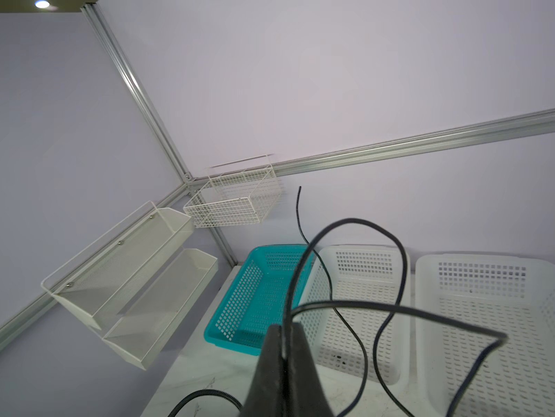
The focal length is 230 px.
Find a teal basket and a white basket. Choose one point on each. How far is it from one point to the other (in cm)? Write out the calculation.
Teal basket: pixel (250, 307), depth ≈ 81.2 cm
White basket: pixel (554, 371), depth ≈ 43.3 cm
Difference in the image plane ≈ 61.5 cm
Depth difference = 81.2 - 43.3 = 37.9 cm
Straight-line distance = √(difference in the image plane² + depth difference²) = √(61.5² + 37.9²) = 72.2 cm
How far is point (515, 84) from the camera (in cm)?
42.6
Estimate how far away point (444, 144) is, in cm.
50.0
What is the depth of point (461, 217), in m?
0.586
